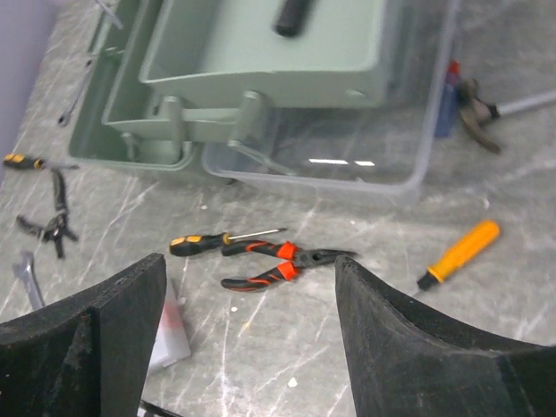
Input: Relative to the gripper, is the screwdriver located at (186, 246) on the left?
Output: Yes.
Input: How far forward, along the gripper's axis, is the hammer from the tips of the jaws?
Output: Approx. 23.9 cm.
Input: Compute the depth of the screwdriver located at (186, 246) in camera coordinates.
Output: Approx. 48.9 cm.
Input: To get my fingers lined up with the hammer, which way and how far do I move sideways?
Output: Right by 21.6 cm.
